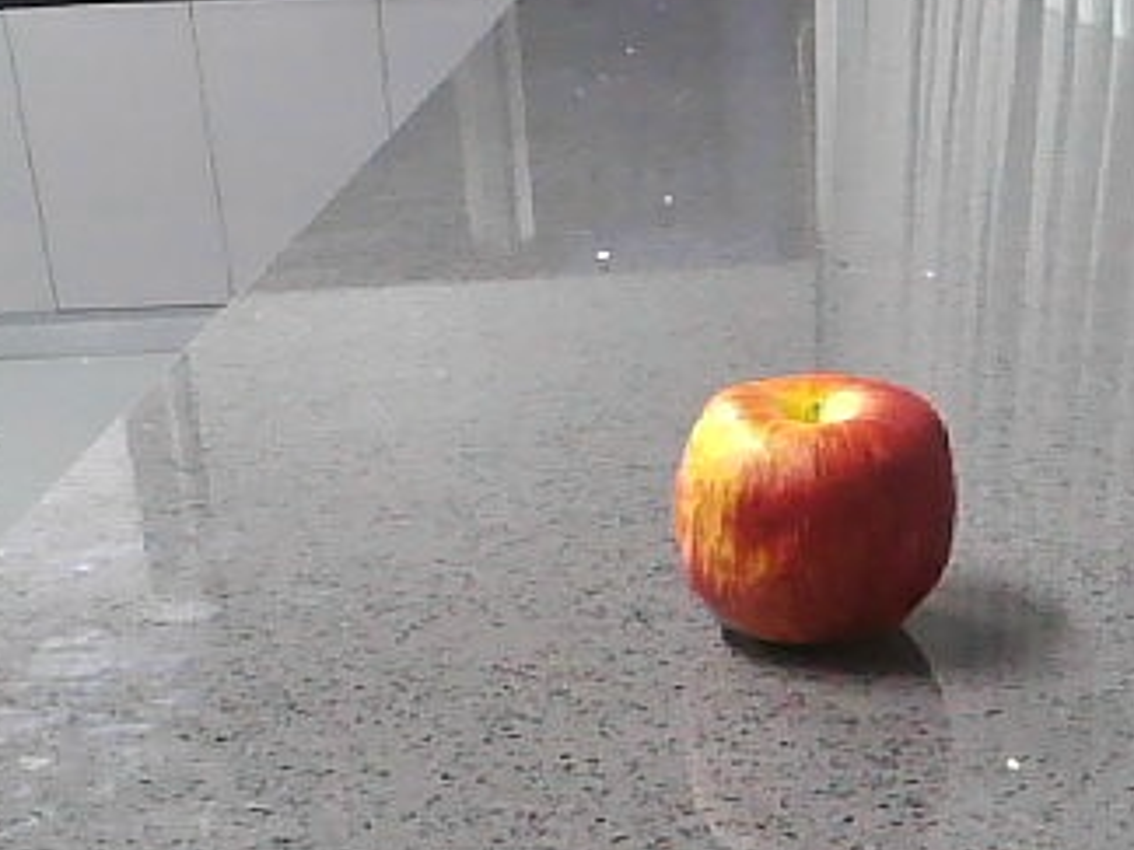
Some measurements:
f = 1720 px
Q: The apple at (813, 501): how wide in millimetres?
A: about 68 mm
